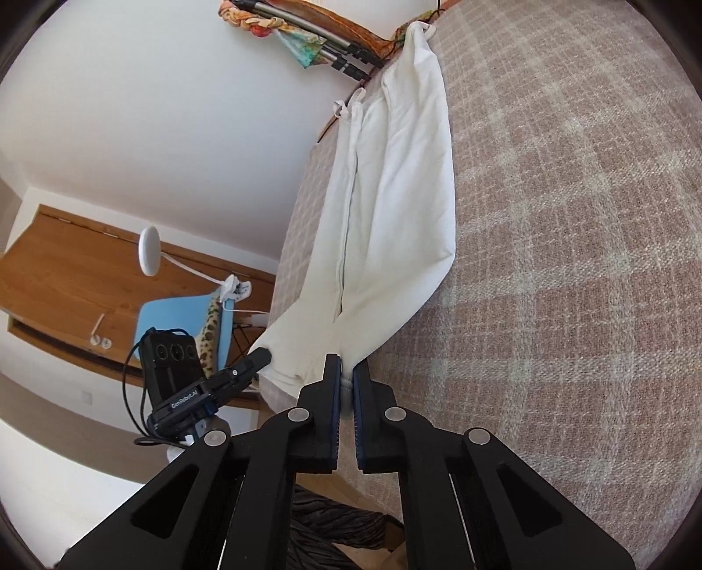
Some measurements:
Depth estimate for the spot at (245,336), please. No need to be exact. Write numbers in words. one hundred one centimetres
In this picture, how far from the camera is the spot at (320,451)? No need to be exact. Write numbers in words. seven centimetres
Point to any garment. (395,184)
